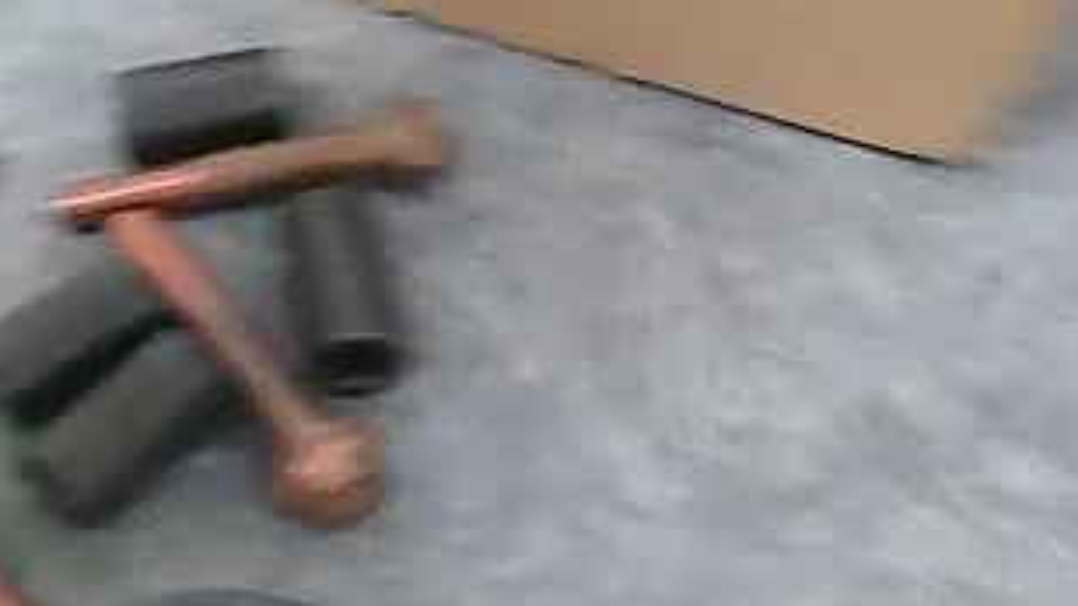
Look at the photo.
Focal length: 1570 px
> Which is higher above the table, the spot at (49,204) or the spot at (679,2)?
The spot at (679,2)
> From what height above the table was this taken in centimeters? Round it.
23 centimetres
